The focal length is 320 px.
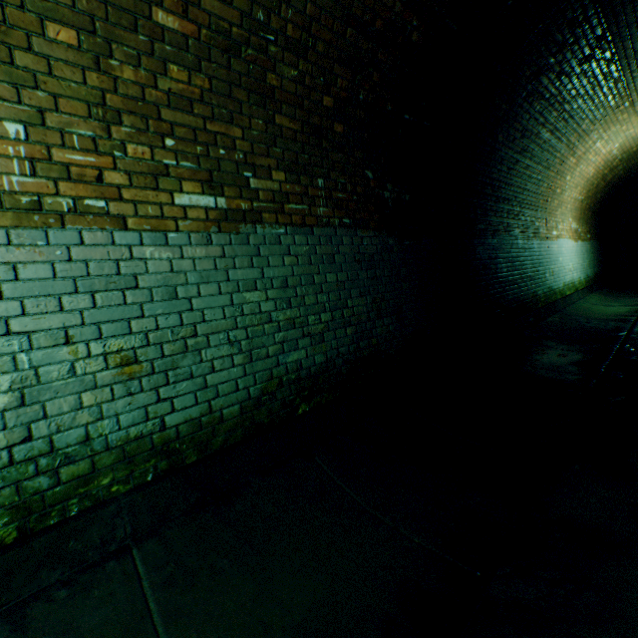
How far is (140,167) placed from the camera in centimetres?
207

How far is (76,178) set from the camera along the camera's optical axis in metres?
1.85

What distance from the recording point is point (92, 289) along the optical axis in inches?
73.8

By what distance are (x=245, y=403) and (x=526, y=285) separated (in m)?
7.03

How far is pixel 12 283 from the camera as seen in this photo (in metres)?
1.65

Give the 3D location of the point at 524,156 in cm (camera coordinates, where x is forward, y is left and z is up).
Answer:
(641, -414, 328)

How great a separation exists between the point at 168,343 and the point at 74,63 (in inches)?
66.9

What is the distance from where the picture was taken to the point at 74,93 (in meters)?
1.84

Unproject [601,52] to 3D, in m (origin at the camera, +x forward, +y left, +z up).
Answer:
(5.09, -4.51, 4.26)

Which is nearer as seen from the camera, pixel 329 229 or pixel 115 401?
pixel 115 401

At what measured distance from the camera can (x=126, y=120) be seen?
2.01 meters

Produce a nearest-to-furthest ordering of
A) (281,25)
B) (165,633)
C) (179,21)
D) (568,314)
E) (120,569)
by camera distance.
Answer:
(165,633) → (120,569) → (179,21) → (281,25) → (568,314)

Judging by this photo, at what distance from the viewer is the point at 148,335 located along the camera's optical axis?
2.05 m

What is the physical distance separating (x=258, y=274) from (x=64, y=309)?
1.29 meters

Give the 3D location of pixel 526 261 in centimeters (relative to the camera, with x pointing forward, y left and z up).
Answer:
(716, -467, 129)

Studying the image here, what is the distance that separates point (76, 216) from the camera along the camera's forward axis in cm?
184

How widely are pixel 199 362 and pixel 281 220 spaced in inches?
54.6

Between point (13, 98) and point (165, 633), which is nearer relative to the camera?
point (165, 633)

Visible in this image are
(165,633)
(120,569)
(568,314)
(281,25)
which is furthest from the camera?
(568,314)

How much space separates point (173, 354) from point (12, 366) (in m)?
0.78

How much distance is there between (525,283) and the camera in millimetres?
7004

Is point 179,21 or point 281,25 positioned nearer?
point 179,21

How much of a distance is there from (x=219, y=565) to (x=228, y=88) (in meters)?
3.17
